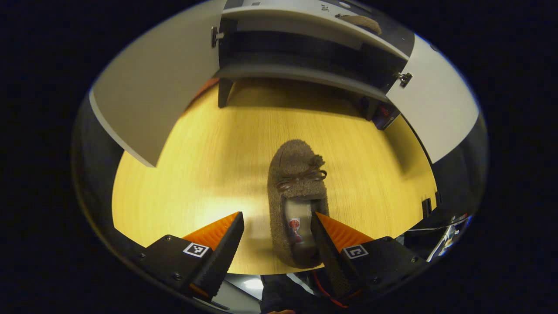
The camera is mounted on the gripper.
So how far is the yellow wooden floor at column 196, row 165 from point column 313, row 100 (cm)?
Looks like 37.4 cm.
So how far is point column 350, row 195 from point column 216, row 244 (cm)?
Looks like 24.8 cm.
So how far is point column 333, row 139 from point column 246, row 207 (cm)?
Looks like 25.4 cm.
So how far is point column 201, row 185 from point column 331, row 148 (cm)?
Looks like 27.8 cm.
